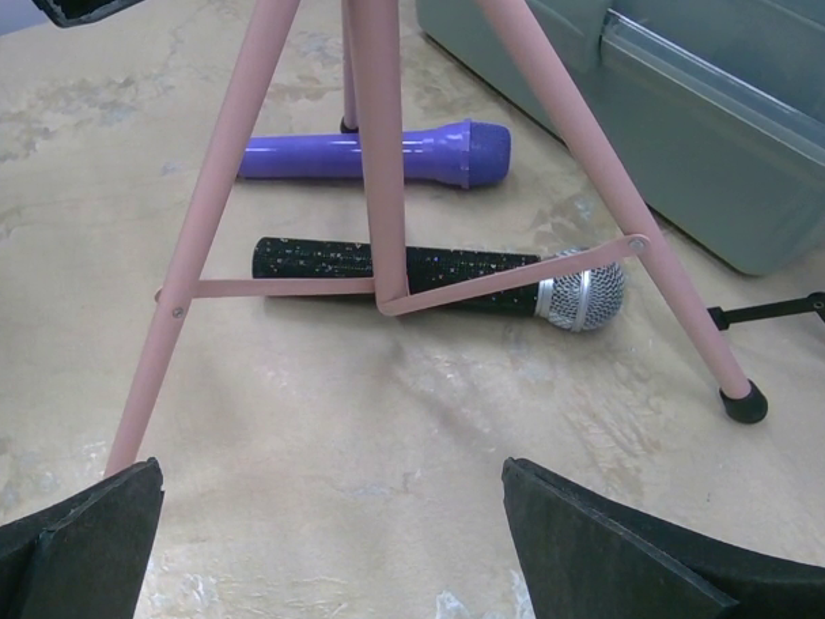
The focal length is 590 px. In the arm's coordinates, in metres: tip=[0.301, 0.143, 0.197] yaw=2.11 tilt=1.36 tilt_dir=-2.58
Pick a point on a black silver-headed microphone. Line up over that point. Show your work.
Black silver-headed microphone: at (576, 299)
Going straight down, the gripper lands at: (373, 617)
Error right in the image ≈ 0.129 m
Error up in the image ≈ 0.158 m
Image right, in the arm's axes = (cos(yaw), sin(yaw)) = (cos(2.11), sin(2.11)) = (-0.513, 0.858)
Image up, in the arm's axes = (-sin(yaw), cos(yaw)) = (-0.858, -0.513)
Move = error right · image right + error up · image up = 0.129 · (-0.513, 0.858) + 0.158 · (-0.858, -0.513) = (-0.202, 0.030) m
Goal = tip + move = (0.301, 0.143) + (-0.202, 0.030) = (0.099, 0.173) m
Length of the move = √((-0.202)² + 0.030²) = 0.204 m
Lined up to begin with (within 0.02 m)? 0.204 ≥ 0.02, so no
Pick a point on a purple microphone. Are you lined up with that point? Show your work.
Purple microphone: at (455, 154)
Going straight down, the gripper lands at: (373, 617)
Error right in the image ≈ 0.075 m
Error up in the image ≈ 0.297 m
Image right, in the arm's axes = (cos(yaw), sin(yaw)) = (cos(2.11), sin(2.11)) = (-0.513, 0.858)
Image up, in the arm's axes = (-sin(yaw), cos(yaw)) = (-0.858, -0.513)
Move = error right · image right + error up · image up = 0.075 · (-0.513, 0.858) + 0.297 · (-0.858, -0.513) = (-0.293, -0.088) m
Goal = tip + move = (0.301, 0.143) + (-0.293, -0.088) = (0.008, 0.055) m
Length of the move = √((-0.293)² + (-0.088)²) = 0.306 m
Lined up (within 0.02 m)? 0.306 ≥ 0.02, so no
